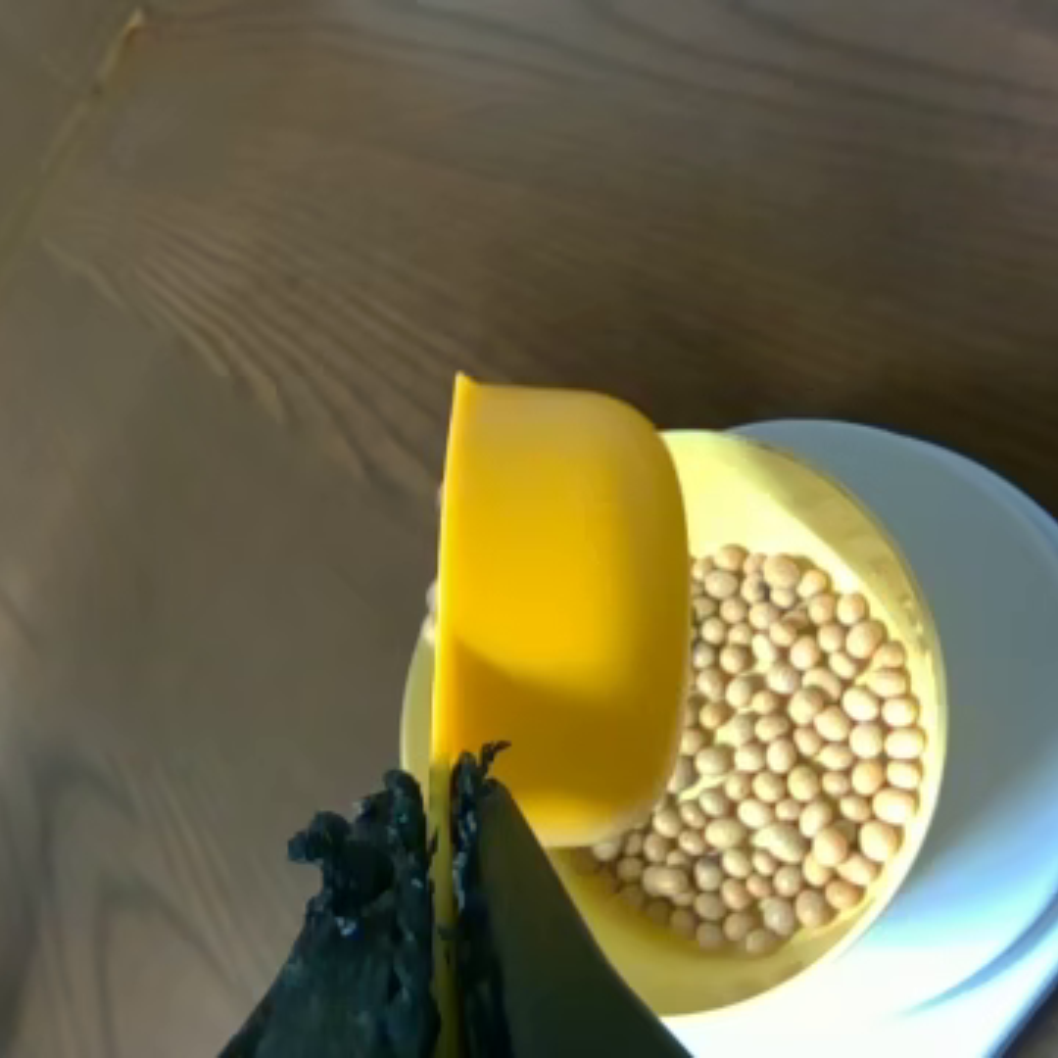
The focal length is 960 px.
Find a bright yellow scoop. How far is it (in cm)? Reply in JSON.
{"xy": [565, 577], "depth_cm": 11.5}
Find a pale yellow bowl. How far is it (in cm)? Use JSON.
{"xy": [765, 504], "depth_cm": 21.2}
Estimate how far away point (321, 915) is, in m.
0.074
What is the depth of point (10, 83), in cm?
78.0
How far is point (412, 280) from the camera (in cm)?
43.3
